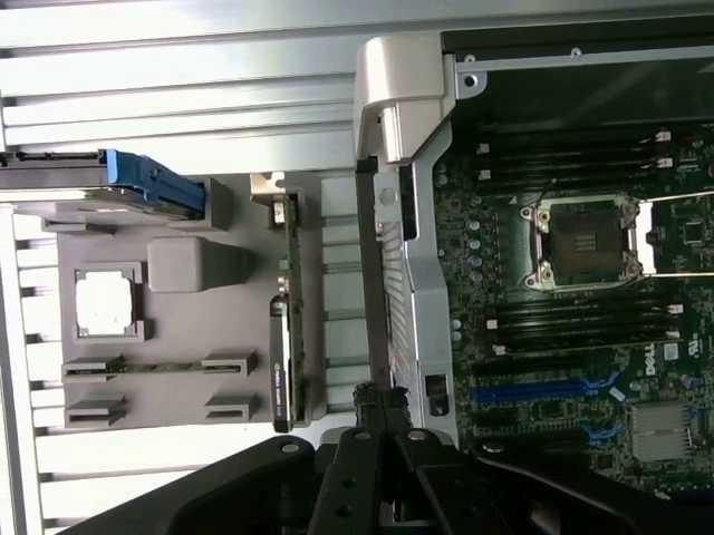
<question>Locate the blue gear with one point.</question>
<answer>I can't see the blue gear here.</answer>
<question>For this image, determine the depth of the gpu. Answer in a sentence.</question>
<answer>I'd estimate 29.0cm.</answer>
